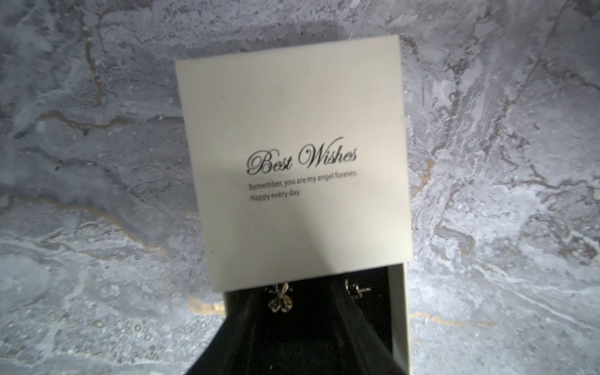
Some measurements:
| jaw tip to the jewelry box seen at <292, 130> distance | 6.9 cm |
| fingertips to the drawer seen at <398, 308> | 5.8 cm |
